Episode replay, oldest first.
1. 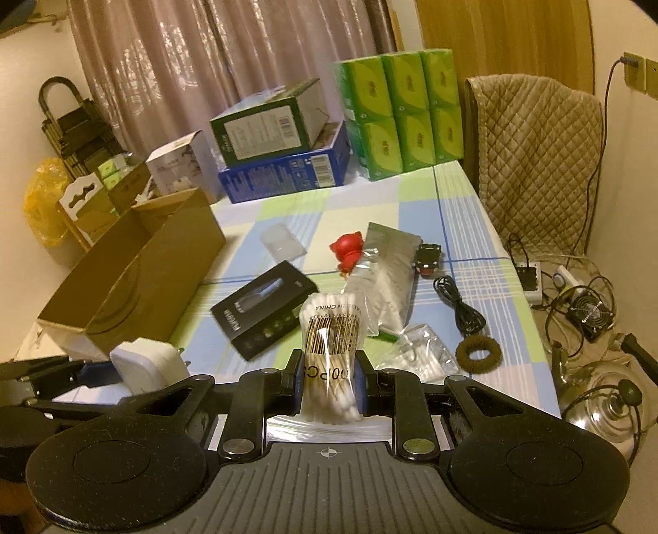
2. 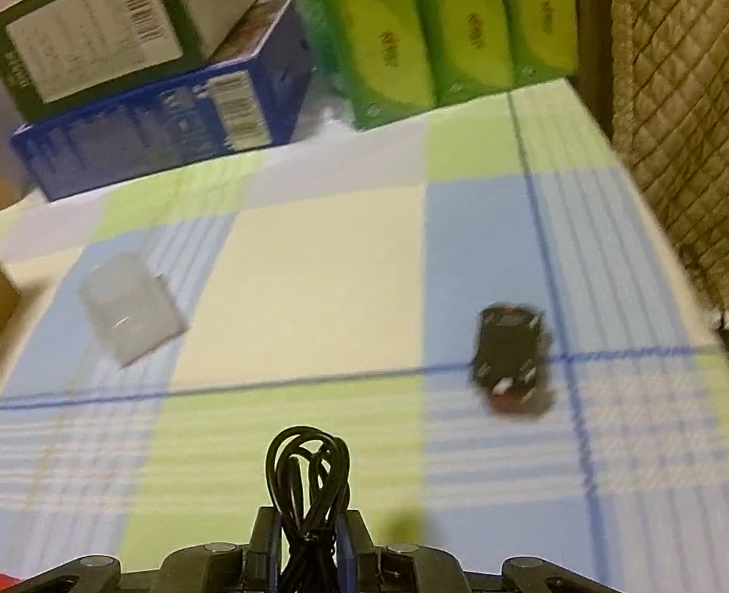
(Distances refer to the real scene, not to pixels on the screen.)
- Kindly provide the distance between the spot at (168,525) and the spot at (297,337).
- 12.9 cm
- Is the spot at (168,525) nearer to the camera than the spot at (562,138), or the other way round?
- The spot at (168,525)
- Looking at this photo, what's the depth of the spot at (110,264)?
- 39.2 cm
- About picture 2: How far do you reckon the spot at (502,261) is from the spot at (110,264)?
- 27.6 cm
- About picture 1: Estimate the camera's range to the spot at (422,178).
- 59.9 cm
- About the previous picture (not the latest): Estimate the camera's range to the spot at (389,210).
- 54.2 cm
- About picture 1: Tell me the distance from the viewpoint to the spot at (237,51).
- 120.4 cm
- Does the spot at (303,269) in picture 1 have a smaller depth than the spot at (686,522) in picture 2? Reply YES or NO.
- NO
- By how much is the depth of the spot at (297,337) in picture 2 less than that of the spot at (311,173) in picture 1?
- 30.8 cm
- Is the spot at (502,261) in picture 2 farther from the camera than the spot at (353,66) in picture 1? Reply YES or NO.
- NO
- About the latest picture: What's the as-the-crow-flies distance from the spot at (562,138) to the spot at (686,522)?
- 32.1 cm
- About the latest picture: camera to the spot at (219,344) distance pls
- 33.3 cm
